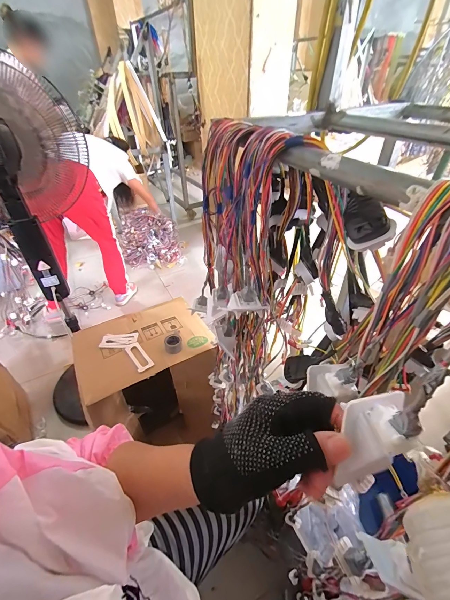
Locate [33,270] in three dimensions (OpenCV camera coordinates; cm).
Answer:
(-63.9, -10.0, 93.0)

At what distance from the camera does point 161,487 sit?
0.860 feet

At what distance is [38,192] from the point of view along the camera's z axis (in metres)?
0.92

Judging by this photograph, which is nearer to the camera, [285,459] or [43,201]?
[285,459]

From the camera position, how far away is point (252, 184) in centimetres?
33.4

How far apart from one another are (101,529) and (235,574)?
902 mm

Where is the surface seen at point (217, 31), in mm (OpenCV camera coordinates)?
(-47, -1640, 1705)

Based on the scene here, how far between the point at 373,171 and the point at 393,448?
20.4 cm

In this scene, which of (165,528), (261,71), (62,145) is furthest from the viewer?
(261,71)

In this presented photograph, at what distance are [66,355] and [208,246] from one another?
131.8 cm

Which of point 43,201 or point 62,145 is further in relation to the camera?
point 62,145

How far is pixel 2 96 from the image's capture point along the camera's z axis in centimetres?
77.5

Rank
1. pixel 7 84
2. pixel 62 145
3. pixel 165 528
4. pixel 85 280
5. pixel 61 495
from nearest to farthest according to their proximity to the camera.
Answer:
pixel 61 495, pixel 165 528, pixel 7 84, pixel 62 145, pixel 85 280

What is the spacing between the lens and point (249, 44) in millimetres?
1537

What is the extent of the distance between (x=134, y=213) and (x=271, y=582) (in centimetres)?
225.5

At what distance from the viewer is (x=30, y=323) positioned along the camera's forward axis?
5.485 ft

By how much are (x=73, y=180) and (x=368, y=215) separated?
1.01 metres

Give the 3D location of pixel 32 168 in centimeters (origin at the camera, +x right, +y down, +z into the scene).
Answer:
(-60.5, -41.2, 87.3)

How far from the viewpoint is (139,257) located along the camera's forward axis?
7.079 feet

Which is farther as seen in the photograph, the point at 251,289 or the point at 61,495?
the point at 251,289

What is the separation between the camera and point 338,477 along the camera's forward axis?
20.5 centimetres

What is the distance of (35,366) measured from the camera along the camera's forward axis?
1455mm

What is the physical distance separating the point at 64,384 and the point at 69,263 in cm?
111.5
